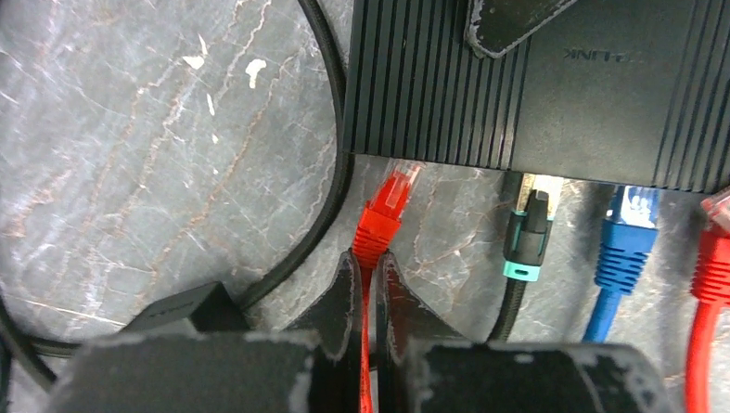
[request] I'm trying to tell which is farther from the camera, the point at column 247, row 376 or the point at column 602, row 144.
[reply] the point at column 602, row 144
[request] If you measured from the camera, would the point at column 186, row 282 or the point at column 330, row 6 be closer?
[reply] the point at column 330, row 6
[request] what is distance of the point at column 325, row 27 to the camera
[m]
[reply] 0.144 m
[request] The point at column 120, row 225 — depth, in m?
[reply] 0.174 m
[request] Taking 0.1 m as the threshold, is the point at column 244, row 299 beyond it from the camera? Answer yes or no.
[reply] yes
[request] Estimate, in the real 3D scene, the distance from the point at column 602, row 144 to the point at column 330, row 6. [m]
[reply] 0.101 m
